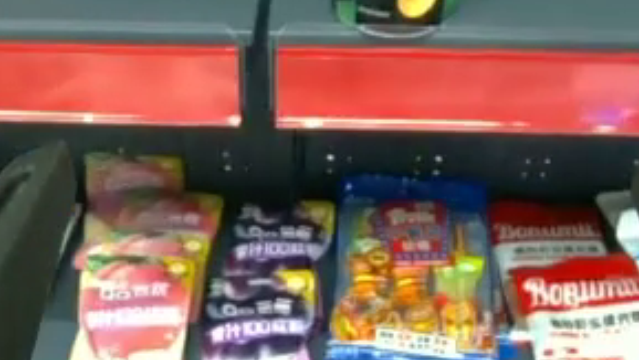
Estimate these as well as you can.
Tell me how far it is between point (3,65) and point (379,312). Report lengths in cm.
approximately 44.3 centimetres
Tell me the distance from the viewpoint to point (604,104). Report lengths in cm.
approximately 36.1 centimetres
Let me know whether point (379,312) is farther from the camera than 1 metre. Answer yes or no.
no
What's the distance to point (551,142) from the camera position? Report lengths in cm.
approximately 80.6 centimetres
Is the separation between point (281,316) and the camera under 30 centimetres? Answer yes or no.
no
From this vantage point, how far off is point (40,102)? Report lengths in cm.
approximately 37.5 centimetres
